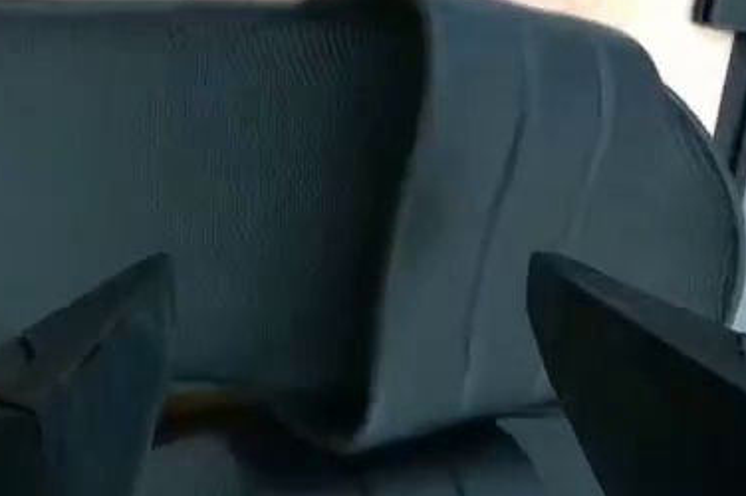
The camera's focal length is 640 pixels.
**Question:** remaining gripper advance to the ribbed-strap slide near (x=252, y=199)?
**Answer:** around 5.4 centimeters

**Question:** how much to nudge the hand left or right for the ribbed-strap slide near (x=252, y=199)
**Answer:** 2.1 centimeters left

